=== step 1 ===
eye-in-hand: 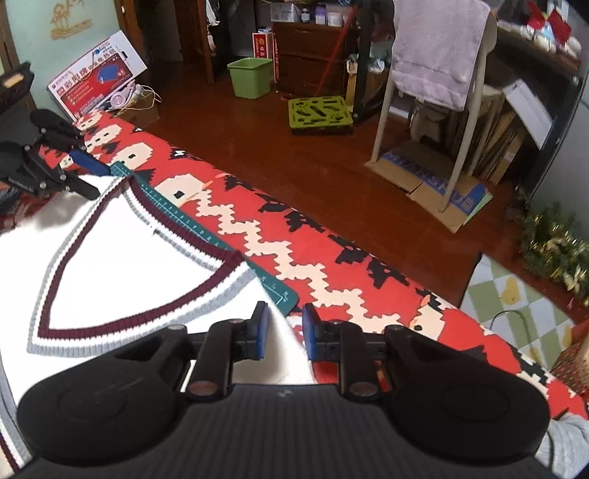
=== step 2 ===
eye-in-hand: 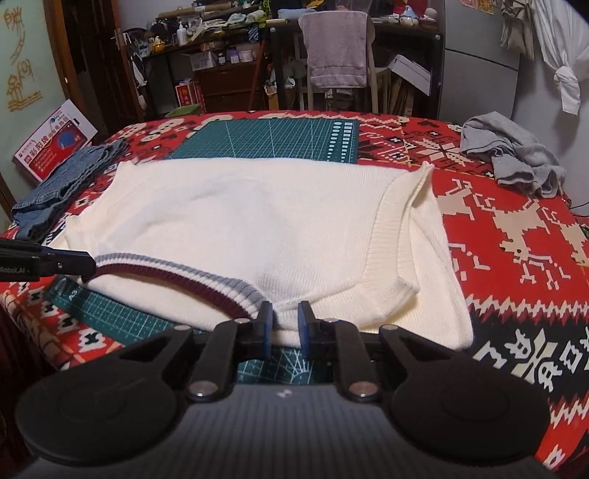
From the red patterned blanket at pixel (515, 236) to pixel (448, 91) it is 56.2 inches.
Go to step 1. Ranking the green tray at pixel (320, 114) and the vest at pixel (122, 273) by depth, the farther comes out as the green tray.
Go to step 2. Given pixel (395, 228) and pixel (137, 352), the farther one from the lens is pixel (395, 228).
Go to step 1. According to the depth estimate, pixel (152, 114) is 55.4 inches from the camera.
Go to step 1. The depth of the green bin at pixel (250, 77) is 54.6 inches.
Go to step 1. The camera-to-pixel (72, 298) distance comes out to 7.0 inches.
